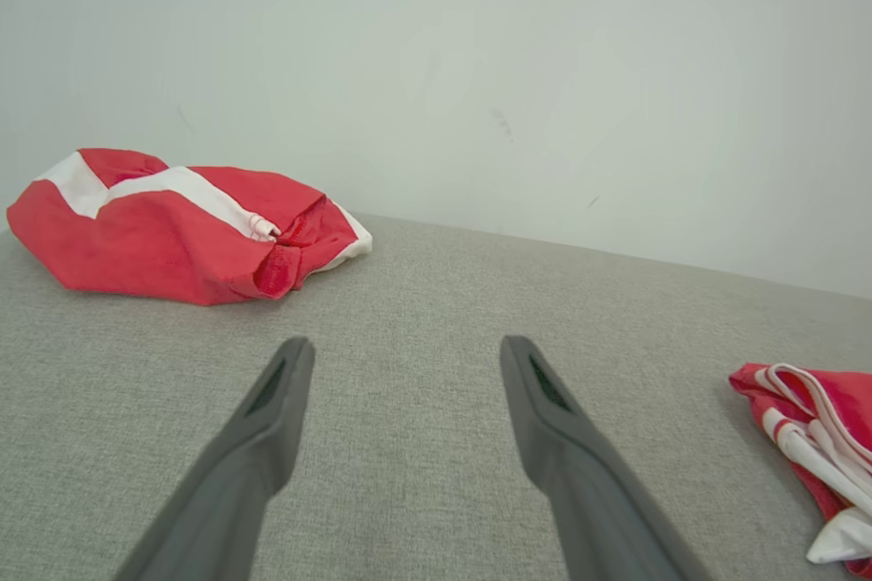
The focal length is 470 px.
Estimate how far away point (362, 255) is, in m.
0.36
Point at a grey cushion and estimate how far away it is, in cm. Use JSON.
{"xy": [2, 420], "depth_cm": 20.0}
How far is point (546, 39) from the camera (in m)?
0.57
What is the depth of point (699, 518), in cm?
21.0
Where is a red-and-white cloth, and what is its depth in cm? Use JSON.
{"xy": [138, 227], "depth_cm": 28.1}
